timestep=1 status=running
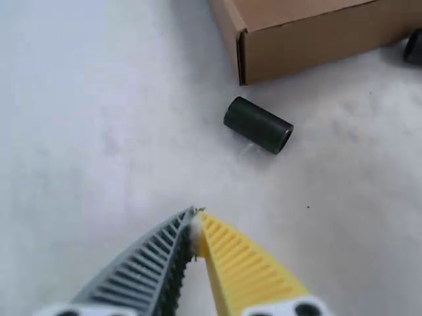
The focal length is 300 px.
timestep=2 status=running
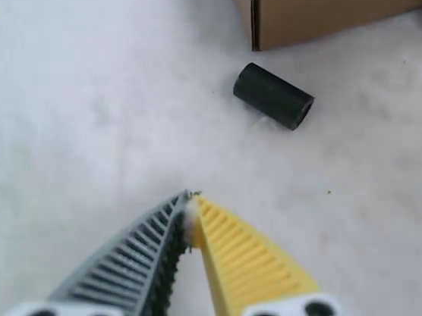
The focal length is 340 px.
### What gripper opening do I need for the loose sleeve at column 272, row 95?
1.9 cm

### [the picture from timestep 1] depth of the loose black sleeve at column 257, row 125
16.4 cm

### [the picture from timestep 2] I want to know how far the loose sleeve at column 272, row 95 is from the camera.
16.3 cm

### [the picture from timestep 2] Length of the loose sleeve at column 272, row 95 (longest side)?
3.8 cm

